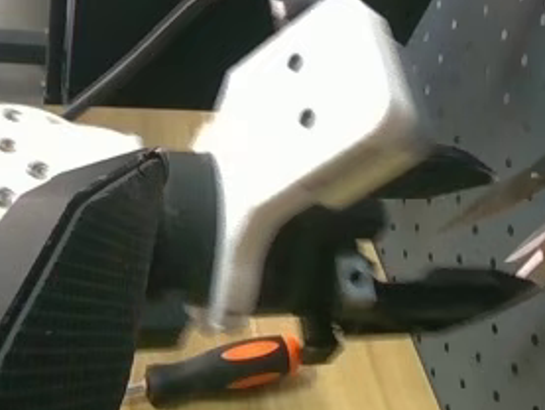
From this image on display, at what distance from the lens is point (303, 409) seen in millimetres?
468

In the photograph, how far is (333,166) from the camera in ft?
0.646

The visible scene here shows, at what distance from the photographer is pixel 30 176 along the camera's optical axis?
0.791ft

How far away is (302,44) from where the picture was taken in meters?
0.215

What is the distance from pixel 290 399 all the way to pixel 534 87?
228 millimetres

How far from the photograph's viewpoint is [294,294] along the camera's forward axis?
0.783ft

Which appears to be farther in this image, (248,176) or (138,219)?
(248,176)

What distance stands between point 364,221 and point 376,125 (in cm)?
5.2

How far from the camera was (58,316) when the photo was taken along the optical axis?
78mm

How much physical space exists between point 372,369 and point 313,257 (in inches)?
11.04

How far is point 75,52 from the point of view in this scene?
90.9 cm

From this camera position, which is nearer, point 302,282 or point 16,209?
point 16,209

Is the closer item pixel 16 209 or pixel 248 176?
pixel 16 209

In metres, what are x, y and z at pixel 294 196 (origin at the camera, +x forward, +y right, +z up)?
(0.208, 0.006, 0.003)

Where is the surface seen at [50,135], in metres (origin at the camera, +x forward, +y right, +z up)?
(0.253, -0.070, 0.023)

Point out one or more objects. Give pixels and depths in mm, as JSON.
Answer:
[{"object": "screwdriver", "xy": [227, 365], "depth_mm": 438}]

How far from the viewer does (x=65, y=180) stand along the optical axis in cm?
9.1

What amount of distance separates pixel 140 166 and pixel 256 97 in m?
0.125
